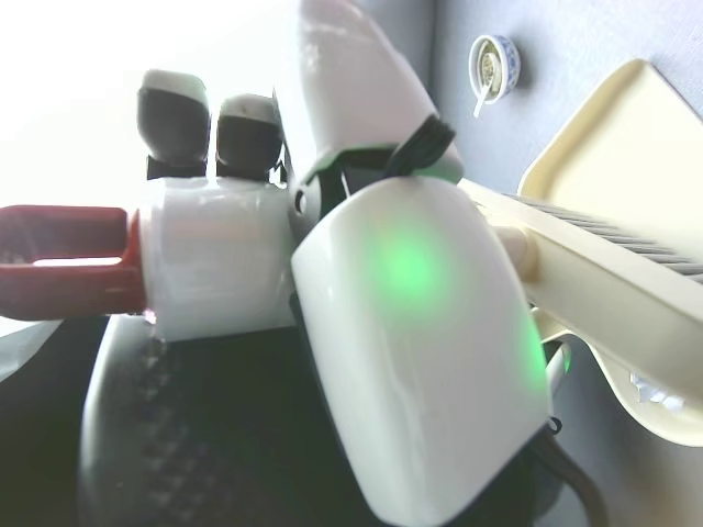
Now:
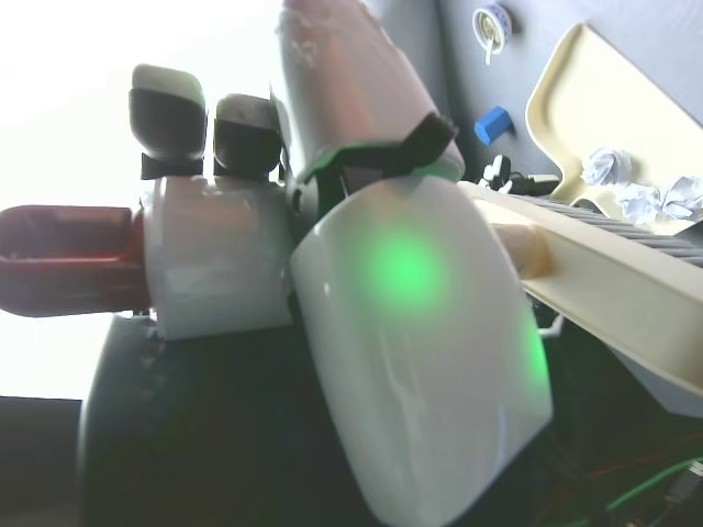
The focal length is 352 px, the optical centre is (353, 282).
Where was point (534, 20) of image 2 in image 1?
[553, 63]
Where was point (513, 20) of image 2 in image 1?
[523, 62]
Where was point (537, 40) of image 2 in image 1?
[550, 97]
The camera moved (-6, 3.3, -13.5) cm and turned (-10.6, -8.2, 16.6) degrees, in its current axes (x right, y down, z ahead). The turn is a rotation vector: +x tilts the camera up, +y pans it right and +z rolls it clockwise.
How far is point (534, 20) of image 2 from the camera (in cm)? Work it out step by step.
Same point in image 1: (553, 63)
Lens distortion: too large to triangulate
Depth ≈ 29.0 cm
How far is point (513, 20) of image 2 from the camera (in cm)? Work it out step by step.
Same point in image 1: (523, 62)
Lens distortion: too large to triangulate
Depth ≈ 30.9 cm
